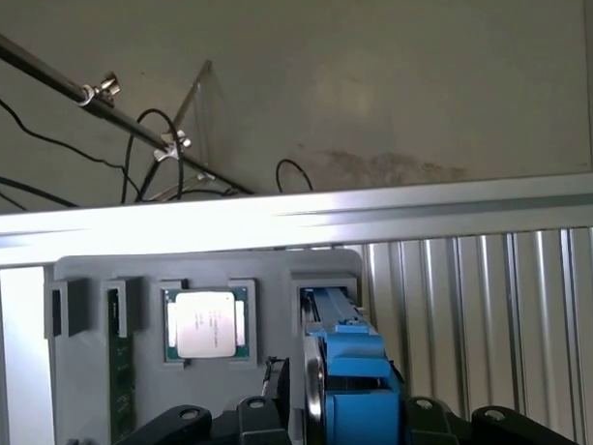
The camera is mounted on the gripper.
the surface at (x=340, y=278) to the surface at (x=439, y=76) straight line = 109.3cm
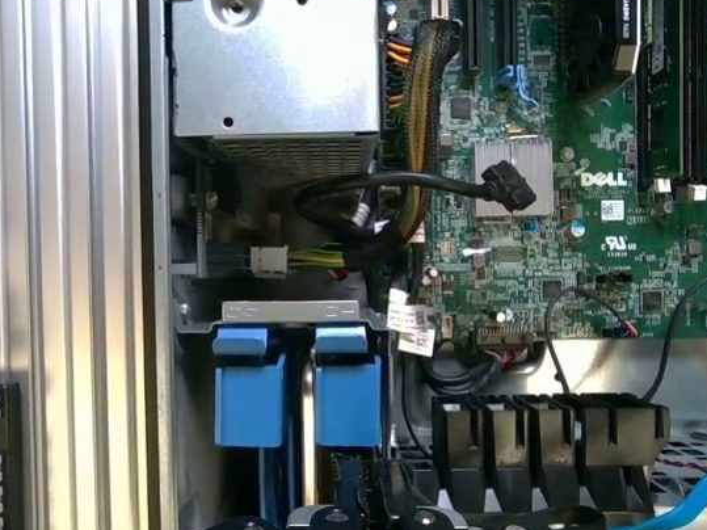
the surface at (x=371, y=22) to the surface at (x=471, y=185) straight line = 8.4cm
